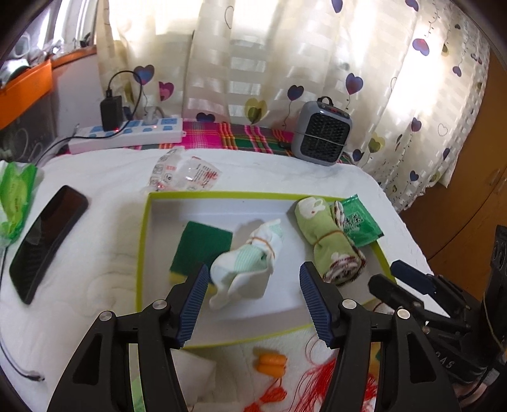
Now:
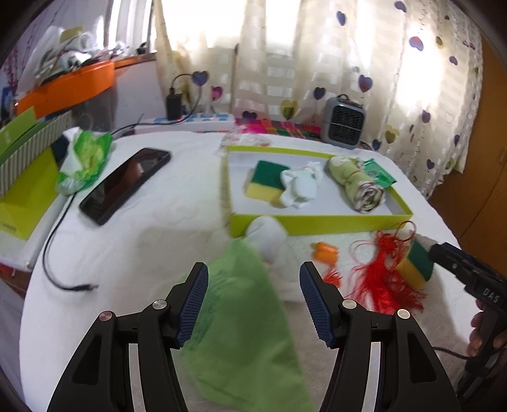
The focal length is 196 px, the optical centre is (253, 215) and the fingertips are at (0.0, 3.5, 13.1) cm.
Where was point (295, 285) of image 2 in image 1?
[229, 407]
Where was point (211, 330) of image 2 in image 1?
out of view
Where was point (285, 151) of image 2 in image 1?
[234, 194]
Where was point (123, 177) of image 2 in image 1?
[41, 234]
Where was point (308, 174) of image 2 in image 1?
[257, 254]
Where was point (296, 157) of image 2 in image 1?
[250, 204]
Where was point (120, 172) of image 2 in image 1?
[40, 222]
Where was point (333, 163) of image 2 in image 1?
[302, 211]
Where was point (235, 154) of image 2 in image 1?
[161, 204]
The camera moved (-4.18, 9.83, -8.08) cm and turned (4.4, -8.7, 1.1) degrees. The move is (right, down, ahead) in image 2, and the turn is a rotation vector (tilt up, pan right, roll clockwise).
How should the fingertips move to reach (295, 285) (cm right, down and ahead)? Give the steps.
Same point in image 1: (229, 407)
Lens distortion: too large to triangulate
Depth ≈ 17.4 cm
Right of the camera ≈ 4.0 cm
Down from the camera ≈ 6.7 cm
From the fingertips = (right, down, depth) − fingertips = (4.0, 6.7, 17.4) − (0.0, 3.5, 13.1) = (4.0, 3.2, 4.3) cm
Would the fingertips close on that exact spot? no
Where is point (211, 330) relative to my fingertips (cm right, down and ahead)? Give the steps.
Same point in image 1: out of view, so can't triangulate
Depth ≈ 12.4 cm
Right of the camera ≈ -3.1 cm
Down from the camera ≈ 8.5 cm
From the fingertips = (right, down, depth) − fingertips = (-3.1, 8.5, 12.4) − (0.0, 3.5, 13.1) = (-3.1, 5.0, -0.7) cm
Would the fingertips close on that exact spot? no
